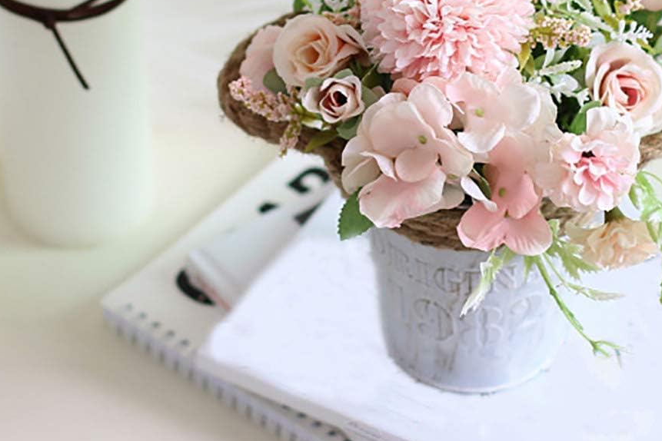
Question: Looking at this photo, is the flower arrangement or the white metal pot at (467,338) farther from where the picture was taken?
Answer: white metal pot

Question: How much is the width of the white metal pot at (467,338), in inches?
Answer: 3.4

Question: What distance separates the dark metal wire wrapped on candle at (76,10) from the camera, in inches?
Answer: 39.2

